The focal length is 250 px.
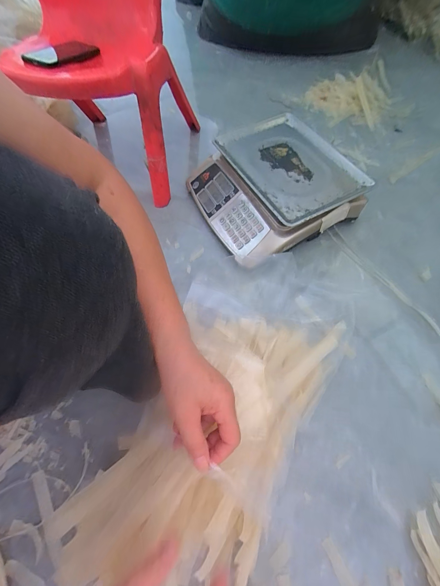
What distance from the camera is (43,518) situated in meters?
0.403

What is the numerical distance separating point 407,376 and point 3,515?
729 millimetres

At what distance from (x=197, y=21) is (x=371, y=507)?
5.800 ft

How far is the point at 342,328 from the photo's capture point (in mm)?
500

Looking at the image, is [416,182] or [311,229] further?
[416,182]

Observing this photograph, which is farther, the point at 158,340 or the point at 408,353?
the point at 408,353

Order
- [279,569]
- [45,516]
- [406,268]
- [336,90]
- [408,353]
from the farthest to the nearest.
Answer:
1. [336,90]
2. [406,268]
3. [408,353]
4. [45,516]
5. [279,569]

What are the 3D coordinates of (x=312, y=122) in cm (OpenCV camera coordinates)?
(31.7, -58.4, 87.1)

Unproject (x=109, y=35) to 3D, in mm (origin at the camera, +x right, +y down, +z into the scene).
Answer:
(-271, -634, 628)

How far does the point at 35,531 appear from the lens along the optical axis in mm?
399

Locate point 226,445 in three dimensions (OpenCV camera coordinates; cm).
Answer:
(0.7, 16.0, 26.6)

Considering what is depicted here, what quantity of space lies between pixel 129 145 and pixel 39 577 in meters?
1.247

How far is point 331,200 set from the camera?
55.4 centimetres

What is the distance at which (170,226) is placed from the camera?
69.0cm

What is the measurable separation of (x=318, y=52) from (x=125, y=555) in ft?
5.204

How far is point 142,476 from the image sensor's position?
297 millimetres

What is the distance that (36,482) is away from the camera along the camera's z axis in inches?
16.65

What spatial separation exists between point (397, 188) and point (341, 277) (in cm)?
35.0

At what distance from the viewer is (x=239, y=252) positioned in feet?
1.937

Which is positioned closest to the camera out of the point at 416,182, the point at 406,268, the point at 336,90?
the point at 406,268

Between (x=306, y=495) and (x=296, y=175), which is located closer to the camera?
(x=306, y=495)

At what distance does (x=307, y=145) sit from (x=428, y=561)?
81.0 centimetres

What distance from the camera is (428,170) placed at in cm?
71.8
